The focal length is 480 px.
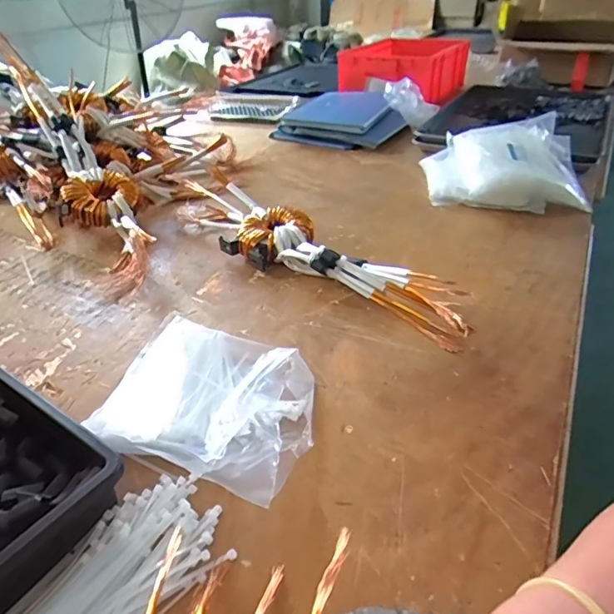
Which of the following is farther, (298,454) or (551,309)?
(551,309)

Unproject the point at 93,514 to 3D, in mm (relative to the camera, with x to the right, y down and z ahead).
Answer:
(-171, 166, 387)

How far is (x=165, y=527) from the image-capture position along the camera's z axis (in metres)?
0.388

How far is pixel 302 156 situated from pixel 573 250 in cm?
61.5

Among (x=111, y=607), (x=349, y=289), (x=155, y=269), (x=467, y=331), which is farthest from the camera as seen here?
(x=155, y=269)

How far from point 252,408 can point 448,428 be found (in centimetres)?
19.7

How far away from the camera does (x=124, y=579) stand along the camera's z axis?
1.178ft

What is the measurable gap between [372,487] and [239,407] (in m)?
0.155

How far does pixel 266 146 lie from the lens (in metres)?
1.171

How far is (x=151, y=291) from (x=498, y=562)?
0.541 meters

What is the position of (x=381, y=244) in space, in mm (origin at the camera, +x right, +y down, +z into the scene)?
(120, -102, 782)

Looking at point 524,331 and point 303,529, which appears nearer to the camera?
point 303,529

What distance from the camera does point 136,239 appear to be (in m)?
0.703

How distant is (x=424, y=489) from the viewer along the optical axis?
0.426 meters

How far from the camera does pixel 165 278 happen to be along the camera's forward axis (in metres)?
0.725

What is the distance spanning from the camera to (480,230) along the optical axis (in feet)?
2.637

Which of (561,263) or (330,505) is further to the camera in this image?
(561,263)

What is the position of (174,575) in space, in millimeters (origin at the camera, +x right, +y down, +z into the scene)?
(-100, 202, 364)

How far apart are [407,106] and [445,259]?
2.100 ft

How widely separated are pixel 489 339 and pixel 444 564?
0.289 meters

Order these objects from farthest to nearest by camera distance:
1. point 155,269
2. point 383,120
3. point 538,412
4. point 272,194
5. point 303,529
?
1. point 383,120
2. point 272,194
3. point 155,269
4. point 538,412
5. point 303,529

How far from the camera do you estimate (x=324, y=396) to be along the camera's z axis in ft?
1.700

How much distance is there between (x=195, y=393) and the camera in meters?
0.504
